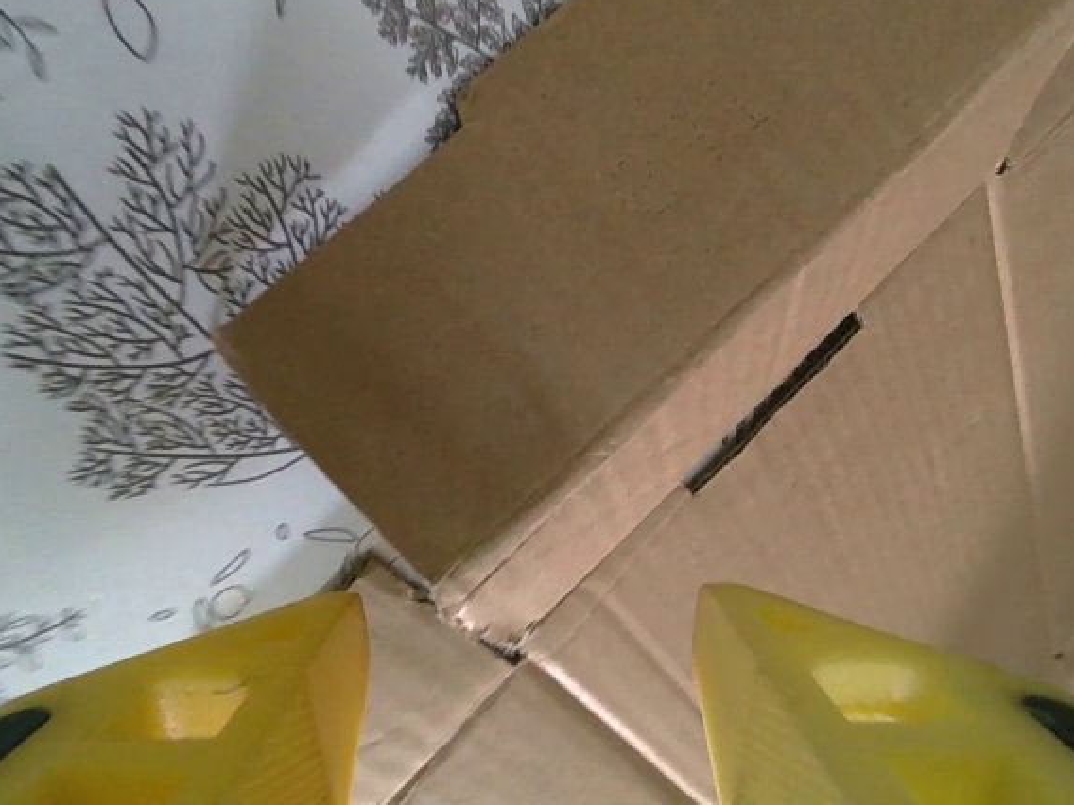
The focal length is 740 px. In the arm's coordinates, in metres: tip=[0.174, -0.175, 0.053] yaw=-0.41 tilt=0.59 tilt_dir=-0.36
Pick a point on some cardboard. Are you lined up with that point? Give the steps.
Cardboard: at (558, 314)
Going straight down, the gripper lands at: (467, 553)
Offset right in the picture ≈ 0.022 m
Offset up in the picture ≈ 0.030 m
Picture right, in the arm's axes = (cos(yaw), sin(yaw)) = (cos(-0.41), sin(-0.41)) = (0.917, -0.399)
Picture up, in the arm's axes = (-sin(yaw), cos(yaw)) = (0.399, 0.917)
Move = offset right × picture right + offset up × picture up = 0.022 × (0.917, -0.399) + 0.030 × (0.399, 0.917) = (0.032, 0.019) m
New position = tip + move = (0.174, -0.175) + (0.032, 0.019) = (0.206, -0.156) m
Length of the move = √(0.032² + 0.019²) = 0.037 m
Lined up (within 0.02 m)? 0.037 ≥ 0.02, so no
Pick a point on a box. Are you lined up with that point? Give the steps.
Box: at (768, 327)
Going straight down, the gripper lands at: (467, 553)
Offset right in the picture ≈ 0.059 m
Offset up in the picture ≈ 0.021 m
Picture right, in the arm's axes = (cos(yaw), sin(yaw)) = (cos(-0.41), sin(-0.41)) = (0.917, -0.399)
Picture up, in the arm's axes = (-sin(yaw), cos(yaw)) = (0.399, 0.917)
Move = offset right × picture right + offset up × picture up = 0.059 × (0.917, -0.399) + 0.021 × (0.399, 0.917) = (0.062, -0.004) m
New position = tip + move = (0.174, -0.175) + (0.062, -0.004) = (0.236, -0.179) m
Length of the move = √(0.062² + (-0.004)²) = 0.062 m
Lined up (within 0.02 m)? 0.062 ≥ 0.02, so no
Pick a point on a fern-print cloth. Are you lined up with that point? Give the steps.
Fern-print cloth: at (163, 91)
Going straight down, the gripper lands at: (467, 553)
Offset right in the picture ≈ -0.023 m
Offset up in the picture ≈ 0.063 m
Picture right, in the arm's axes = (cos(yaw), sin(yaw)) = (cos(-0.41), sin(-0.41)) = (0.917, -0.399)
Picture up, in the arm's axes = (-sin(yaw), cos(yaw)) = (0.399, 0.917)
Move = offset right × picture right + offset up × picture up = -0.023 × (0.917, -0.399) + 0.063 × (0.399, 0.917) = (0.004, 0.067) m
New position = tip + move = (0.174, -0.175) + (0.004, 0.067) = (0.178, -0.108) m
Length of the move = √(0.004² + 0.067²) = 0.067 m
Lined up (within 0.02 m)? 0.067 ≥ 0.02, so no
